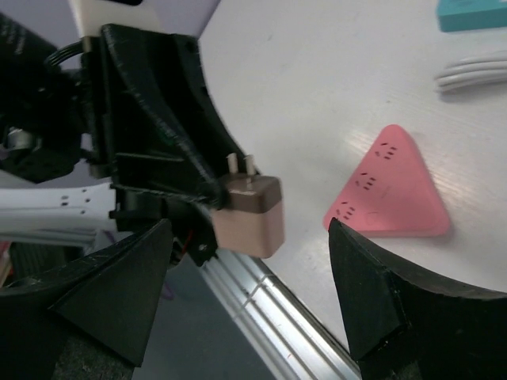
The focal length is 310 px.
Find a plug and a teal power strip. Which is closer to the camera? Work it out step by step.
Plug: at (249, 227), depth: about 17.9 cm
Teal power strip: at (458, 15), depth: about 35.1 cm
Comparison: 17.9 < 35.1
Answer: plug
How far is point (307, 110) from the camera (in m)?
0.48
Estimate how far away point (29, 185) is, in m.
0.45
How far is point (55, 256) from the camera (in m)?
0.83
